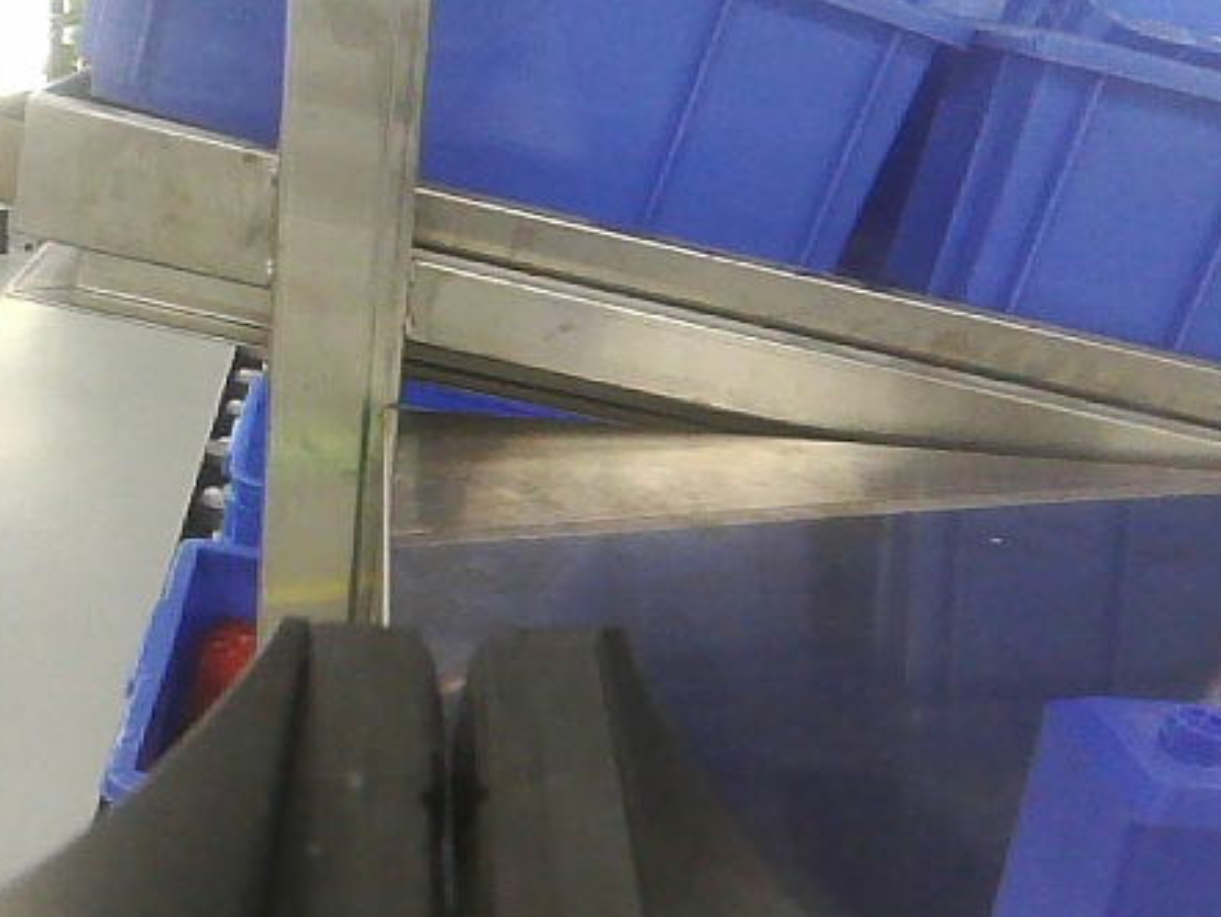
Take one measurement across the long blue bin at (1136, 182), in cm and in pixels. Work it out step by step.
Real size ≈ 14.3 cm
Edge pixels: (1102, 332), (1166, 58)
Size in pixels = sqrt((1166 - 1102)^2 + (332 - 58)^2) = 281 px
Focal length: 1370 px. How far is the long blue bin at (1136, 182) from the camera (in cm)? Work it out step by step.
Depth = focal length * real size / size in pixels = 1370 * 14.3 / 281 = 69.7 cm
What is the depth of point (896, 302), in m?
0.702
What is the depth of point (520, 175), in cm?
74.0
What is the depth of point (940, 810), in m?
0.383
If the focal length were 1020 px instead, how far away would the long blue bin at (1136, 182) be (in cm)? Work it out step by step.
Depth = focal length * real size / size in pixels = 1020 * 14.3 / 281 = 51.9 cm
